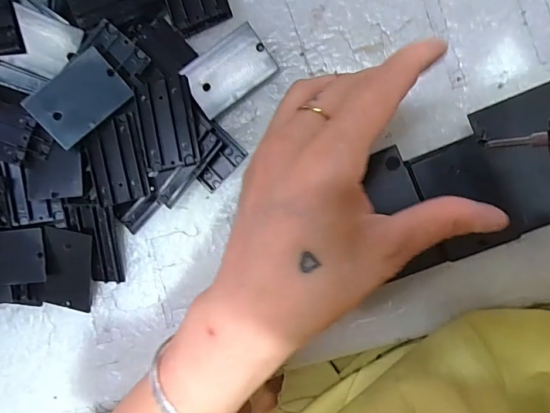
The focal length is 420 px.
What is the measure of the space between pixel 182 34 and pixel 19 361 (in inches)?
10.11

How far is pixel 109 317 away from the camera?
0.955 ft

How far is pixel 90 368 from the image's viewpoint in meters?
0.290

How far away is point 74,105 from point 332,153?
183 mm

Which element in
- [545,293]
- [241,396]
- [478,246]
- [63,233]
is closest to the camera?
[241,396]

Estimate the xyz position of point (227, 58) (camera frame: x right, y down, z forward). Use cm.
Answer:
(-3.0, -9.3, 26.5)

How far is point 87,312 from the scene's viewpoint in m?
0.288

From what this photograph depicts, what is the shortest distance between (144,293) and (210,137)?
0.376 ft

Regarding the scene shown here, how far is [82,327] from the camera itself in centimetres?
28.9

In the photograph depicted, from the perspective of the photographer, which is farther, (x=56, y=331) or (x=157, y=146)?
(x=56, y=331)

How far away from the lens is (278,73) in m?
0.271

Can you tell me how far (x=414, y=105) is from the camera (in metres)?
0.256

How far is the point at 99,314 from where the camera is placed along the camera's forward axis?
29.1 centimetres

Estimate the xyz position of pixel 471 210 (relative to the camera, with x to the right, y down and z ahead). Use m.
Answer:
(0.083, 0.002, 0.177)

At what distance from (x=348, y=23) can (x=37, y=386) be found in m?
0.324

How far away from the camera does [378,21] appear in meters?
0.259

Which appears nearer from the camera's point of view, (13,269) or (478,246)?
(478,246)

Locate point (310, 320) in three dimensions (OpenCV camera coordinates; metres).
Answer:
(0.014, 0.044, 0.164)

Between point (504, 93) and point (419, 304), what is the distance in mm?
134

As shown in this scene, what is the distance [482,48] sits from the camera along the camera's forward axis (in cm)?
25.0

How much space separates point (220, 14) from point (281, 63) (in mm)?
50

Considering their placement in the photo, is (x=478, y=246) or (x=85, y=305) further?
(x=85, y=305)

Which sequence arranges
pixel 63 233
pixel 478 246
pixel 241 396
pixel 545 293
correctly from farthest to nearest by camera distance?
pixel 63 233 → pixel 545 293 → pixel 478 246 → pixel 241 396
